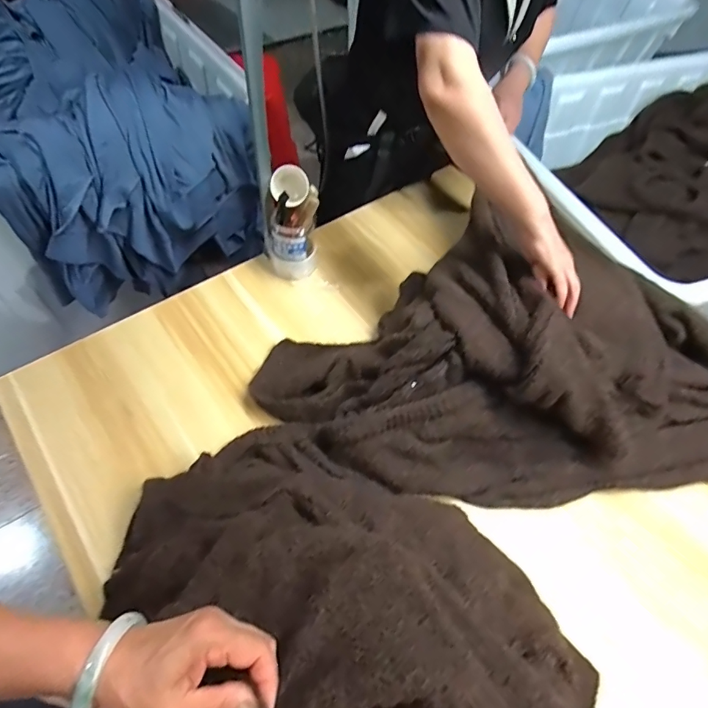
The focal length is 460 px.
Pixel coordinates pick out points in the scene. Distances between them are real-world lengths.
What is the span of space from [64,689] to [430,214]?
2.999 ft

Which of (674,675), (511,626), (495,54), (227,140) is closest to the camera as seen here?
(511,626)

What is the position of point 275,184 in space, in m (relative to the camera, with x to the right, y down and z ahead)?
(-0.130, -0.281, 0.760)

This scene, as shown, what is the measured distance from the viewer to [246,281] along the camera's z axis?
2.737 feet

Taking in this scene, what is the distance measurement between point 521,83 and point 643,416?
612mm

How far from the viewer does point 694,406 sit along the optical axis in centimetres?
71.2

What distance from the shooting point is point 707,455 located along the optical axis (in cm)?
68.3

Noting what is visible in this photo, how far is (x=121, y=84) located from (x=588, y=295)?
94.7 cm

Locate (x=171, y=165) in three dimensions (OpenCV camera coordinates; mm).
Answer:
(-367, -381, 923)

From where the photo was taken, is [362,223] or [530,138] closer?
[362,223]

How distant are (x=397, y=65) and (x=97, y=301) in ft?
2.676

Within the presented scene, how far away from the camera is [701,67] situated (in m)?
1.342

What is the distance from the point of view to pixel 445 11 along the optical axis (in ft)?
1.858

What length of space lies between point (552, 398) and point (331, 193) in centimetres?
62.8

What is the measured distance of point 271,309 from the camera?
0.861 m

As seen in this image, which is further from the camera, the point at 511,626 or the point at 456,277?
the point at 456,277

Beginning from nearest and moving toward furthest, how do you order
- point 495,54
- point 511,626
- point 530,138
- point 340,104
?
1. point 511,626
2. point 495,54
3. point 340,104
4. point 530,138

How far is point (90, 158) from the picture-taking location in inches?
34.25

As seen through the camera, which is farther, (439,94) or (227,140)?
(227,140)

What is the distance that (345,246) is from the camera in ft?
2.984

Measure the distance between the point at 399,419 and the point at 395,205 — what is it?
0.503 meters

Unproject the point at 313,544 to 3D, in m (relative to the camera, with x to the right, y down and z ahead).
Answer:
(-0.038, 0.177, 0.425)

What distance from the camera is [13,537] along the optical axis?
1.246 metres
